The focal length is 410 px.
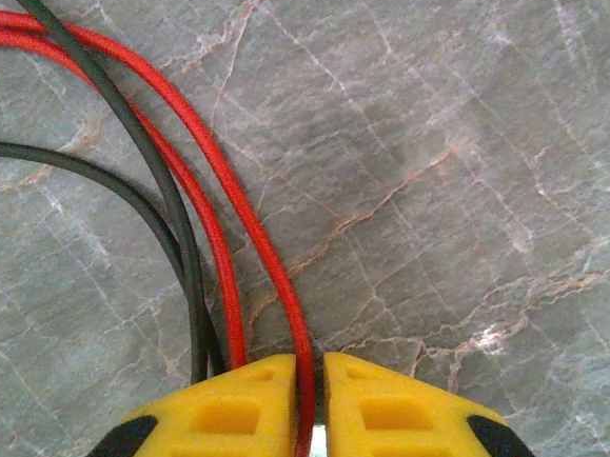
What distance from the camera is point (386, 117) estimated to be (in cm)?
8.5

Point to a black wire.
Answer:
(154,157)

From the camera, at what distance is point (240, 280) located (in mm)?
92

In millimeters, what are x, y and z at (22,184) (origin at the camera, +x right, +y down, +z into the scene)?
(-63, -10, 92)

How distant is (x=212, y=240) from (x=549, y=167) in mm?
72

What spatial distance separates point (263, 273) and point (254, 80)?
41mm

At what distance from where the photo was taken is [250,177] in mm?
88

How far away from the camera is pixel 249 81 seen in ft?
0.280

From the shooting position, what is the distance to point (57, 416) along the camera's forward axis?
10.0 cm

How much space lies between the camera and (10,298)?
0.096 metres

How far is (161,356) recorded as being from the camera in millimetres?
96

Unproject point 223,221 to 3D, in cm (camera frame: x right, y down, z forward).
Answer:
(-1.8, -0.2, 9.0)

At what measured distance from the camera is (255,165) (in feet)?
0.288

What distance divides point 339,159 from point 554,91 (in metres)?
0.046

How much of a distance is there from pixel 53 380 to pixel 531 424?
0.365ft
